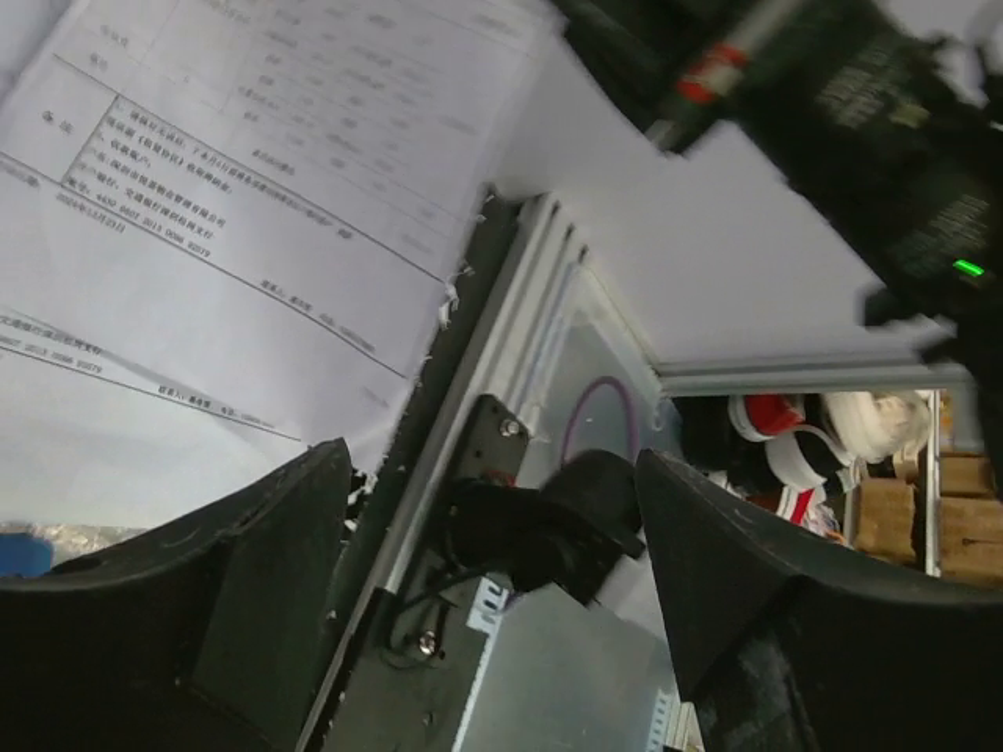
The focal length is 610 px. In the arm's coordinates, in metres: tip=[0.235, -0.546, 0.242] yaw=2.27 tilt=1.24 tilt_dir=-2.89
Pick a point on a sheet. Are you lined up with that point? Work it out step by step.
Sheet: at (242, 179)
Going straight down, the gripper lands at: (126, 463)
Gap right in the image ≈ 0.041 m
Gap up in the image ≈ 0.158 m
Image right, in the arm's axes = (cos(yaw), sin(yaw)) = (cos(2.27), sin(2.27)) = (-0.644, 0.765)
Image up, in the arm's axes = (-sin(yaw), cos(yaw)) = (-0.765, -0.644)
Move = gap right × image right + gap up × image up = 0.041 × (-0.644, 0.765) + 0.158 × (-0.765, -0.644) = (-0.147, -0.070) m
New position = tip + move = (0.235, -0.546) + (-0.147, -0.070) = (0.088, -0.616) m
Length of the move = √((-0.147)² + (-0.070)²) = 0.163 m
Lined up (within 0.02 m)? 0.163 ≥ 0.02, so no
